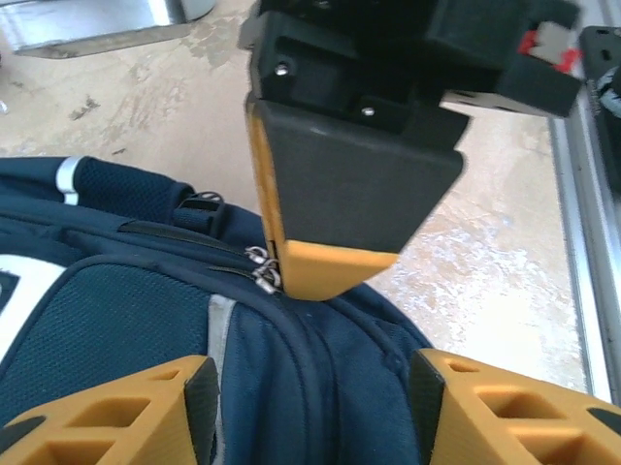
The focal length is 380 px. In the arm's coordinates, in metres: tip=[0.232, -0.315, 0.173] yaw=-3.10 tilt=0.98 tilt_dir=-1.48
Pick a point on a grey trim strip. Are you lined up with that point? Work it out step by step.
Grey trim strip: at (220, 305)
Spot straight below the gripper: (318, 393)
Offset right in the picture ≈ -0.041 m
Offset up in the picture ≈ 0.034 m
Picture right, in the arm's axes = (cos(yaw), sin(yaw)) = (cos(-3.10), sin(-3.10)) = (-0.999, -0.042)
Picture up, in the arm's axes = (-sin(yaw), cos(yaw)) = (0.042, -0.999)
Move = offset right · picture right + offset up · picture up = -0.041 · (-0.999, -0.042) + 0.034 · (0.042, -0.999) = (0.042, -0.032) m
New position = tip + move = (0.232, -0.315) + (0.042, -0.032) = (0.274, -0.347) m
Distance to move = √(0.042² + (-0.032)²) = 0.053 m
Lined up (within 0.02 m)? 0.053 ≥ 0.02, so no
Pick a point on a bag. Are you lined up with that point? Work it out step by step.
Bag: at (132, 271)
Spot straight below the gripper: (318, 393)
Offset right in the picture ≈ -0.082 m
Offset up in the picture ≈ 0.048 m
Picture right, in the arm's axes = (cos(yaw), sin(yaw)) = (cos(-3.10), sin(-3.10)) = (-0.999, -0.042)
Picture up, in the arm's axes = (-sin(yaw), cos(yaw)) = (0.042, -0.999)
Move = offset right · picture right + offset up · picture up = -0.082 · (-0.999, -0.042) + 0.048 · (0.042, -0.999) = (0.084, -0.045) m
New position = tip + move = (0.232, -0.315) + (0.084, -0.045) = (0.316, -0.360) m
Distance to move = √(0.084² + (-0.045)²) = 0.095 m
Lined up (within 0.02 m)? 0.095 ≥ 0.02, so no
